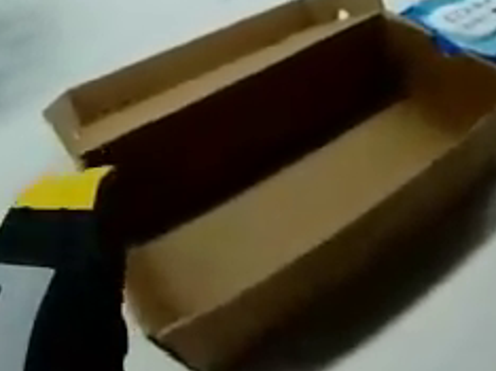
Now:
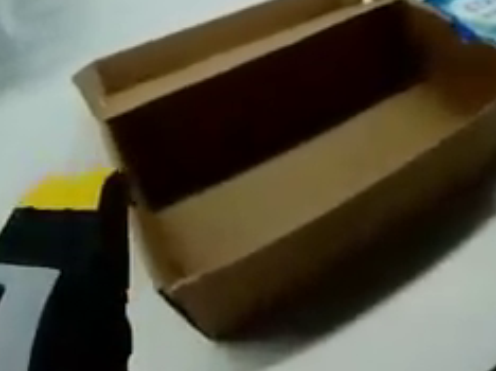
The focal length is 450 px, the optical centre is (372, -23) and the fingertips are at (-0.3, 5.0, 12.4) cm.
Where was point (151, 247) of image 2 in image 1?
[136, 287]
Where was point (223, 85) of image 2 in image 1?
[200, 112]
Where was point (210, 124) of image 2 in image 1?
[189, 153]
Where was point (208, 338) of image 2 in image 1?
out of view
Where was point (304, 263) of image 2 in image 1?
[298, 293]
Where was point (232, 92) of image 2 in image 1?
[209, 118]
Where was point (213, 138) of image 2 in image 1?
[192, 168]
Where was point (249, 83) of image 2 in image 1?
[226, 108]
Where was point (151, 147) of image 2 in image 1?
[129, 181]
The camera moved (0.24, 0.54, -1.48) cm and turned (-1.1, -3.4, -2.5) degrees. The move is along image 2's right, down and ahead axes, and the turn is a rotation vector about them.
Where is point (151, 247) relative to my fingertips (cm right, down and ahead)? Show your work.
Same point in image 1: (136, 287)
Lens distortion: too large to triangulate
Depth ~ 20.4 cm
Right of the camera ~ -13.0 cm
Down from the camera ~ 15.8 cm
From the fingertips = (right, down, depth) - fingertips = (-13.0, 15.8, 20.4) - (-0.3, 5.0, 12.4) = (-12.7, 10.8, 8.0) cm
Would closing now pinch that exact spot? no
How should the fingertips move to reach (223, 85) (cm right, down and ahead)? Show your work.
Same point in image 1: (200, 112)
Lens distortion: too large to triangulate
Depth ~ 33.4 cm
Right of the camera ~ -11.8 cm
Down from the camera ~ 8.6 cm
From the fingertips = (right, down, depth) - fingertips = (-11.8, 8.6, 33.4) - (-0.3, 5.0, 12.4) = (-11.5, 3.6, 21.0) cm
Would closing now pinch that exact spot? no
